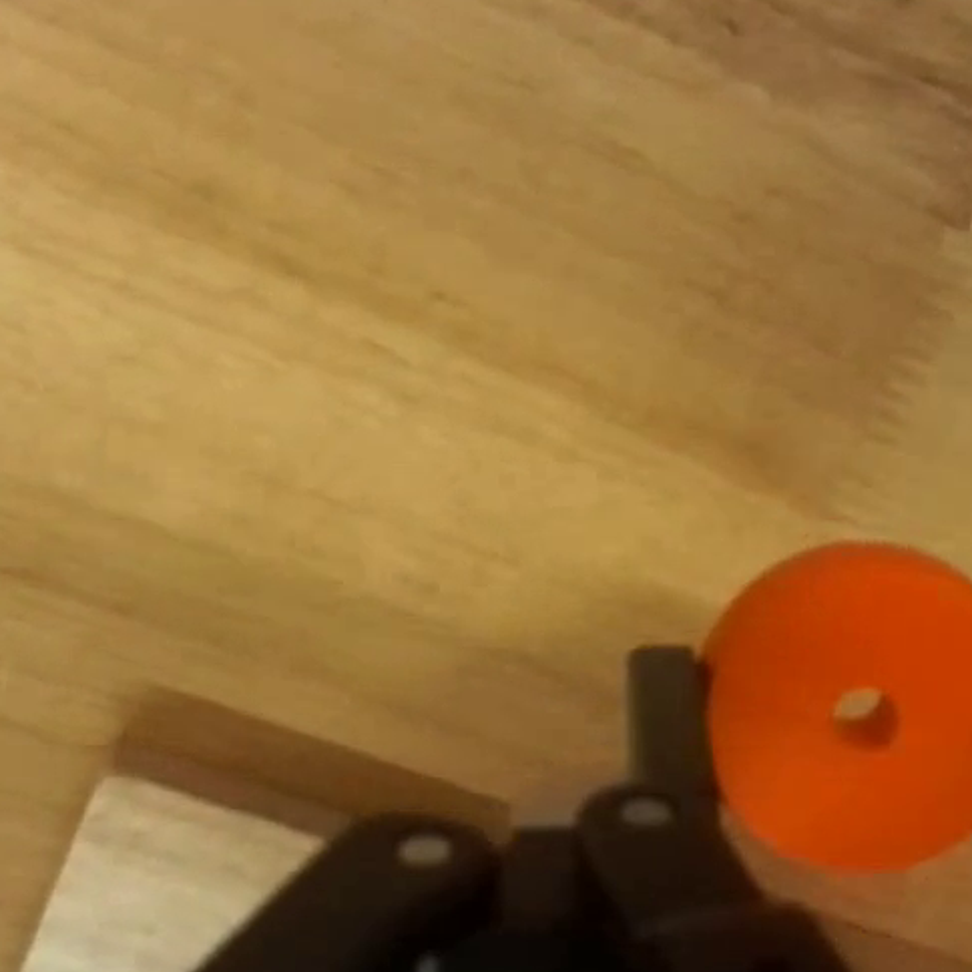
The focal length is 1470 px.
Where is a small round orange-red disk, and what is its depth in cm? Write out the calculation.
Location: (866, 645)
Edge pixels: (859, 542), (878, 871)
Size in pixels = √((878 - 859)² + (871 - 542)²) = 330 px
Physical size ≈ 3.6 cm
Depth = focal length × physical size / size in pixels = 1470 × 3.6 / 330 = 16.0 cm
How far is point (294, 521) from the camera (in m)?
0.192
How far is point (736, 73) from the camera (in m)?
0.190
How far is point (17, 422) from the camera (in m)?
0.182
